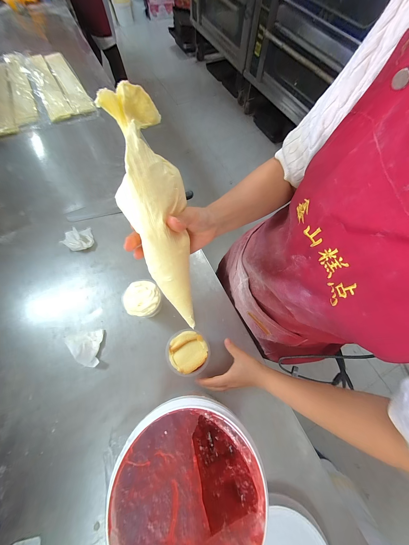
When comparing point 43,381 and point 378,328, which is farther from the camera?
point 43,381

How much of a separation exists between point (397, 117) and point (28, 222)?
869 millimetres

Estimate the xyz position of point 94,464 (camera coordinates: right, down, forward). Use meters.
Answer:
(-0.228, 0.399, 0.388)

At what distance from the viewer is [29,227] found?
1.989 feet

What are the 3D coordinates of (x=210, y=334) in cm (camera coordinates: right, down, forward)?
(1.8, 16.7, 50.6)

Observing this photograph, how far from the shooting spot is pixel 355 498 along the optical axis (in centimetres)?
79.2

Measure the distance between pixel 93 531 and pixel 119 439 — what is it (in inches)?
5.54

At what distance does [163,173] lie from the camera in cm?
20.5

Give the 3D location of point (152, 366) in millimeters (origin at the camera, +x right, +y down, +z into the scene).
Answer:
(-126, 228, 455)

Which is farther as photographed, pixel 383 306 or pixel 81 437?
pixel 81 437

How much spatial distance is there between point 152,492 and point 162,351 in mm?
244

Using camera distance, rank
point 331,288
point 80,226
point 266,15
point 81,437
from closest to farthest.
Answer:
1. point 331,288
2. point 81,437
3. point 80,226
4. point 266,15

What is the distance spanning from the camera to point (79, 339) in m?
0.448

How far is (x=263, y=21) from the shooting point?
5.192 ft

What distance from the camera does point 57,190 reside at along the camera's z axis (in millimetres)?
680

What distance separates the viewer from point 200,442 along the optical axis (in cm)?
28.7

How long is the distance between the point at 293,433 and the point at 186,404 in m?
0.317

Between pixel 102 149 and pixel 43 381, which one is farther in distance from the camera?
pixel 102 149

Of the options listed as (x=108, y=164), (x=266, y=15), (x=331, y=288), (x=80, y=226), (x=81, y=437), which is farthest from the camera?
(x=266, y=15)

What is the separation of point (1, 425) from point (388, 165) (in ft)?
2.545

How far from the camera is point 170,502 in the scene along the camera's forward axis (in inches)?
9.52

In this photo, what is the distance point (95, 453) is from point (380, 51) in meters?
0.729

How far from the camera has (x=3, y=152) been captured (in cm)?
77.3
